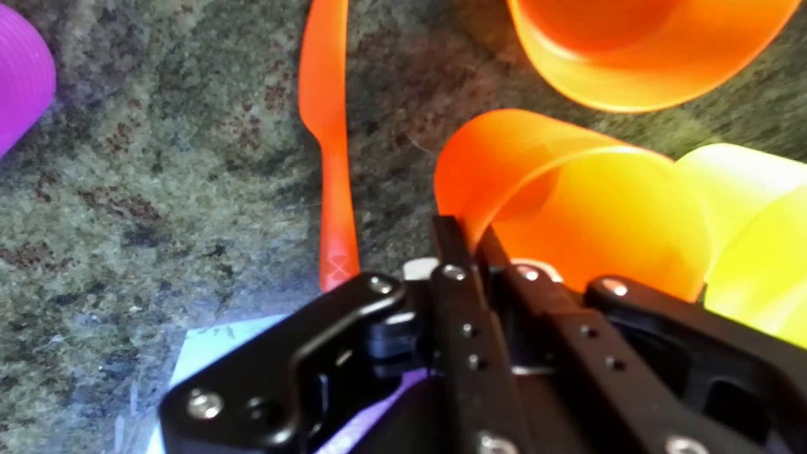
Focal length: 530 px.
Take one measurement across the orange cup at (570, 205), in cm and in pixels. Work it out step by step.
Actual span ≈ 9.9 cm
Endpoints: (438, 160), (709, 253)
Apparent span = sqrt((709 - 438)^2 + (253 - 160)^2) = 287 px
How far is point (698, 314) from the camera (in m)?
0.110
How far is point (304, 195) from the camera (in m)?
0.279
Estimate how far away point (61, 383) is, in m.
0.319
